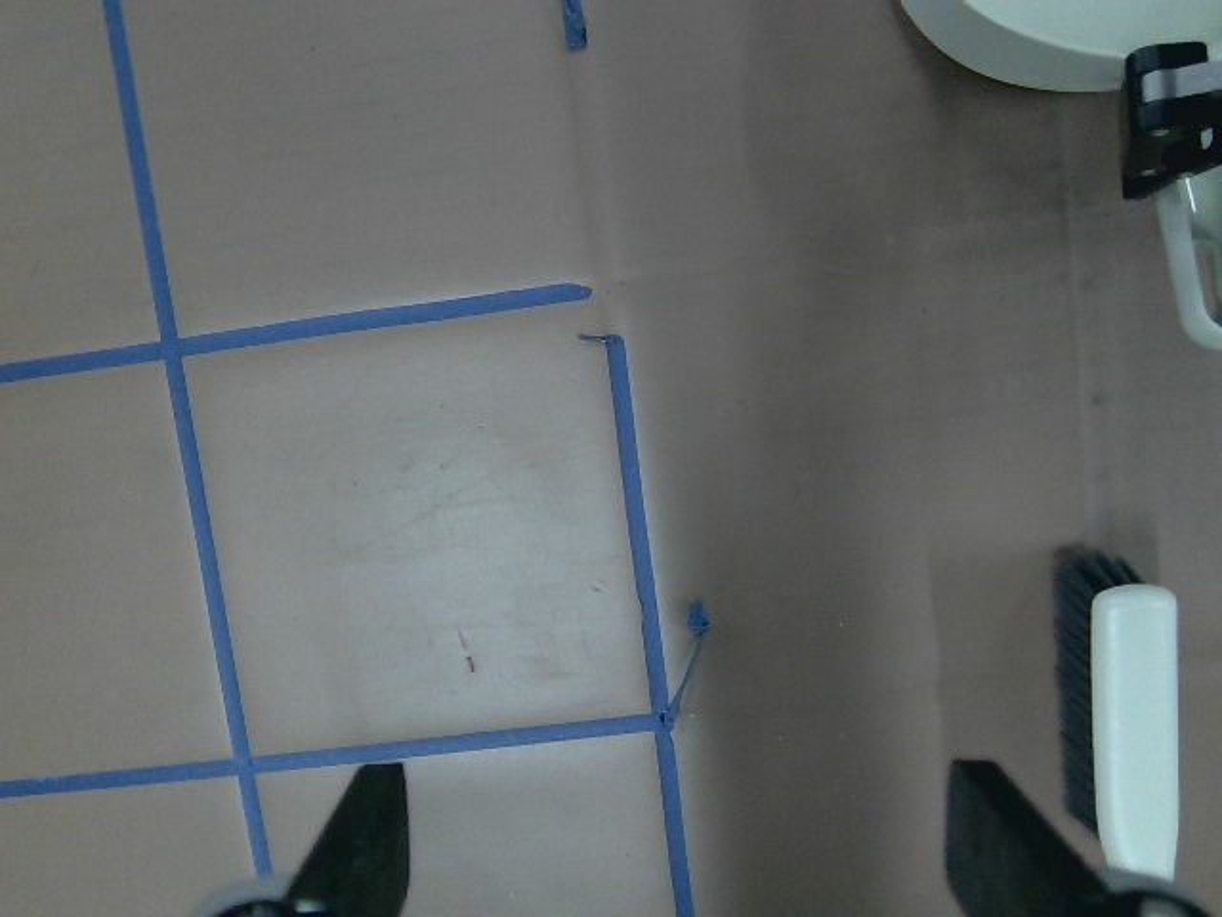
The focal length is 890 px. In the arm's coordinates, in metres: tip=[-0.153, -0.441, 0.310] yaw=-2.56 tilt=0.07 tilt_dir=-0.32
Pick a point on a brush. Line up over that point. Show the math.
Brush: pixel (1137, 707)
Where the gripper would land: (669, 533)
Offset right in the picture: about 0.221 m
Offset up in the picture: about -0.078 m
Picture right, in the arm's axes = (cos(yaw), sin(yaw)) = (cos(-2.56), sin(-2.56)) = (-0.836, -0.549)
Picture up, in the arm's axes = (-sin(yaw), cos(yaw)) = (0.549, -0.836)
Move = offset right * picture right + offset up * picture up = 0.221 * (-0.836, -0.549) + (-0.078) * (0.549, -0.836) = (-0.228, -0.056) m
Goal = tip + move = (-0.153, -0.441) + (-0.228, -0.056) = (-0.381, -0.497) m
Distance to move = sqrt((-0.228)^2 + (-0.056)^2) = 0.235 m
Lined up before the move (within 0.02 m)? 0.235 >= 0.02, so no
